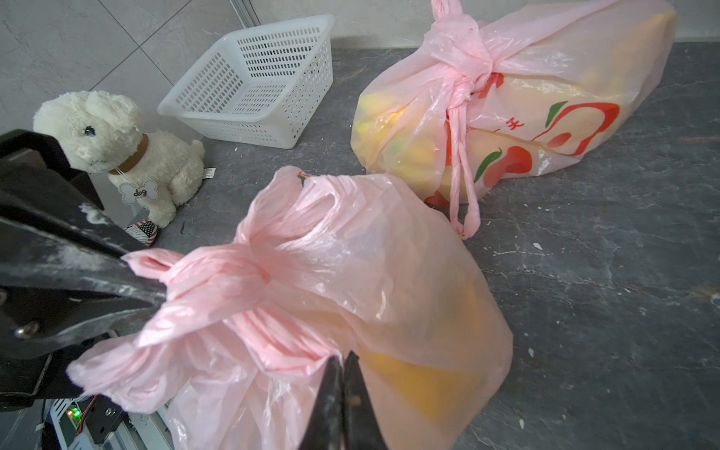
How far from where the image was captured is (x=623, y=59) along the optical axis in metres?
0.195

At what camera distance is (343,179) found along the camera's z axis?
0.432ft

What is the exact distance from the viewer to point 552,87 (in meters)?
0.213

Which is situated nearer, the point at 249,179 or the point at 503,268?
the point at 503,268

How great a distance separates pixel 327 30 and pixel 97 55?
46.2 centimetres

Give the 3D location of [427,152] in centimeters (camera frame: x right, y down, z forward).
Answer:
(8.2, -6.9, 25.6)

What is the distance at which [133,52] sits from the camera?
0.540m

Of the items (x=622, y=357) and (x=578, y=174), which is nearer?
(x=622, y=357)

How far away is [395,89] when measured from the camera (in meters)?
0.272

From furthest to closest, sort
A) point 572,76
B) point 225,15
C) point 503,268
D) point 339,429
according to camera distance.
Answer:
point 225,15 → point 503,268 → point 572,76 → point 339,429

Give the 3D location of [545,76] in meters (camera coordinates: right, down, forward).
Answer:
(0.168, -0.118, 0.213)

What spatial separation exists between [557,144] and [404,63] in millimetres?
164

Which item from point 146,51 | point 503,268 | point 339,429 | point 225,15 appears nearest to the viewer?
point 339,429

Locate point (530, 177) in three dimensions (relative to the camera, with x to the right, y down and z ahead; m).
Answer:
(0.229, -0.056, 0.313)

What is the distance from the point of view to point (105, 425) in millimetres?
331

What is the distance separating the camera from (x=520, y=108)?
0.733 ft

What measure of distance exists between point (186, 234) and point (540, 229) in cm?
55.3

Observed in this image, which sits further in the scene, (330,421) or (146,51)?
(146,51)

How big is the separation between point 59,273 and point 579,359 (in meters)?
0.353

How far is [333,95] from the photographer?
0.526 meters

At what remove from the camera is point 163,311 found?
88mm

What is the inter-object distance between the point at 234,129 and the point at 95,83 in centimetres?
30.6

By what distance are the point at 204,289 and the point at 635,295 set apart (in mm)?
349
